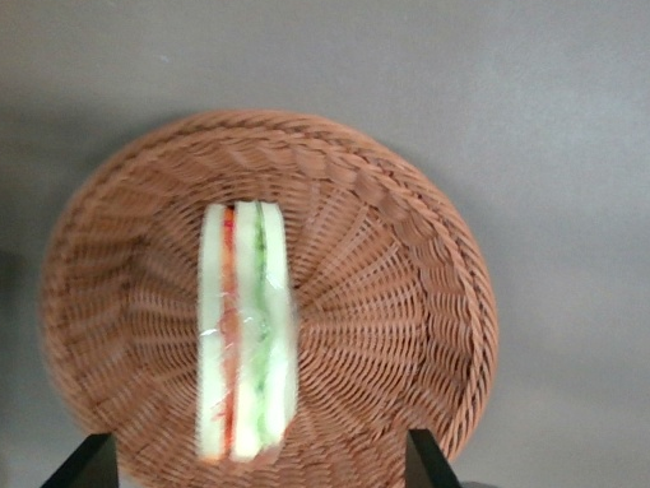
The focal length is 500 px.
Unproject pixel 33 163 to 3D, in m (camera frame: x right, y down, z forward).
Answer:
(-0.203, -0.056, 0.348)

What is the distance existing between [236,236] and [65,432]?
0.25 metres

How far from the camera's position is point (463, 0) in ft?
1.00

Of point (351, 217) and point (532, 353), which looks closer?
point (351, 217)

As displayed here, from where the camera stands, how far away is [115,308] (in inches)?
13.95

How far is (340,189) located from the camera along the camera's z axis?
0.32 m

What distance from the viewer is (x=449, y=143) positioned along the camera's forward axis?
0.32 m

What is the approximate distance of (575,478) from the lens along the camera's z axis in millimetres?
379

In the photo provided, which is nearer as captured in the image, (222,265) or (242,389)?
(242,389)

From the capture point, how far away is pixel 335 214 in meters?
0.33

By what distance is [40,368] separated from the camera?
38.8 cm

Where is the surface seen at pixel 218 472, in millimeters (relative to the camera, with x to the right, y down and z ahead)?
(-81, 173, 364)

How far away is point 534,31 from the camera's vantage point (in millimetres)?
304

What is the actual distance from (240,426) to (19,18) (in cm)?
29.1

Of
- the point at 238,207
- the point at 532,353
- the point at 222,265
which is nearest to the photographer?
the point at 222,265

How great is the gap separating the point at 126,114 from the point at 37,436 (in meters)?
0.28

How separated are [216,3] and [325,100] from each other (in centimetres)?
8.9
